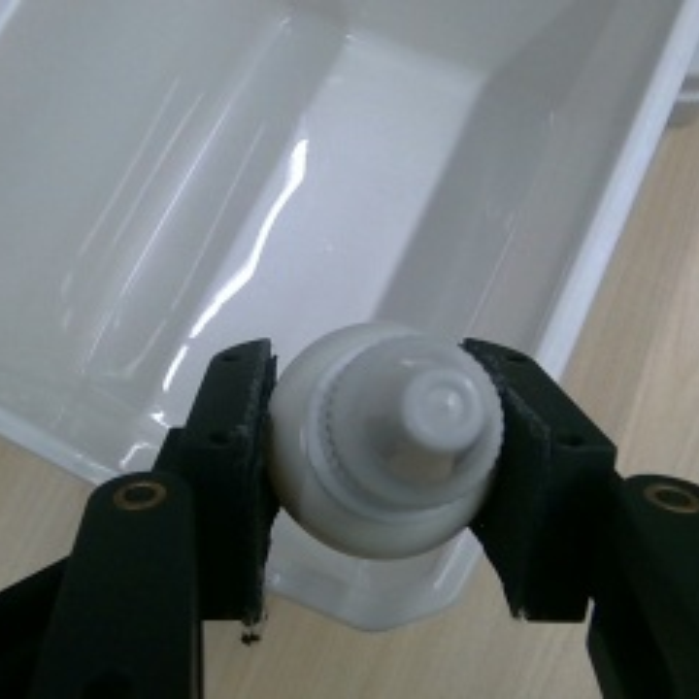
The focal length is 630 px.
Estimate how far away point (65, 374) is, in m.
0.28
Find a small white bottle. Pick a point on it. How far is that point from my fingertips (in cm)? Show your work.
Where the fingertips would meet: pixel (368, 386), depth ≈ 11.2 cm
Small white bottle: pixel (385, 403), depth ≈ 7.4 cm
Ahead = object depth − fingertip depth = 7.4 − 11.2 = -3.8 cm
Right of the fingertips ≈ -0.2 cm
Down from the fingertips ≈ 0.0 cm
Straight-line distance = √(ahead² + right² + down²) = √((-3.8)² + (-0.2)² + 0.0²) = 3.8 cm
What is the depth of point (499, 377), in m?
0.09
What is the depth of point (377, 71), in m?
0.31
